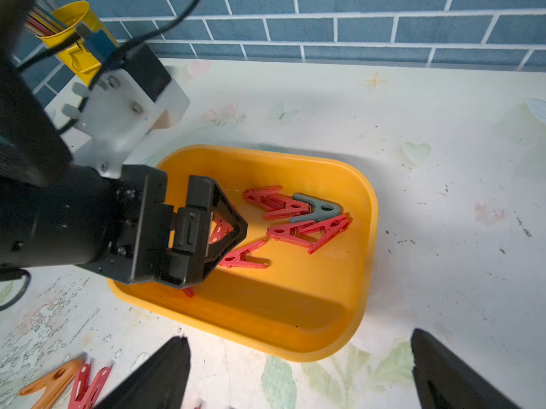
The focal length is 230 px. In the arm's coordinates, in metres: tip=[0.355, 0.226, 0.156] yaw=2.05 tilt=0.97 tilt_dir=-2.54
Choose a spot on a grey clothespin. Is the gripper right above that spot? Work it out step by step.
Grey clothespin: at (325, 209)
Spot straight below the gripper: (314, 344)
Error right in the image ≈ 0.013 m
Error up in the image ≈ 0.132 m
Image right, in the arm's axes = (cos(yaw), sin(yaw)) = (cos(2.05), sin(2.05)) = (-0.461, 0.887)
Image up, in the arm's axes = (-sin(yaw), cos(yaw)) = (-0.887, -0.461)
Move = error right × image right + error up × image up = 0.013 × (-0.461, 0.887) + 0.132 × (-0.887, -0.461) = (-0.123, -0.049) m
Goal = tip + move = (0.355, 0.226) + (-0.123, -0.049) = (0.232, 0.177) m
Length of the move = √((-0.123)² + (-0.049)²) = 0.132 m
Lined up (within 0.02 m)? 0.132 ≥ 0.02, so no
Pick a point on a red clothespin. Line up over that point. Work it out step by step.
Red clothespin: at (84, 395)
Spot straight below the gripper: (314, 344)
Error right in the image ≈ -0.242 m
Error up in the image ≈ -0.045 m
Image right, in the arm's axes = (cos(yaw), sin(yaw)) = (cos(2.05), sin(2.05)) = (-0.461, 0.887)
Image up, in the arm's axes = (-sin(yaw), cos(yaw)) = (-0.887, -0.461)
Move = error right × image right + error up × image up = -0.242 × (-0.461, 0.887) + (-0.045) × (-0.887, -0.461) = (0.151, -0.194) m
Goal = tip + move = (0.355, 0.226) + (0.151, -0.194) = (0.506, 0.032) m
Length of the move = √(0.151² + (-0.194)²) = 0.246 m
Lined up before moving (within 0.02 m)? 0.246 ≥ 0.02, so no
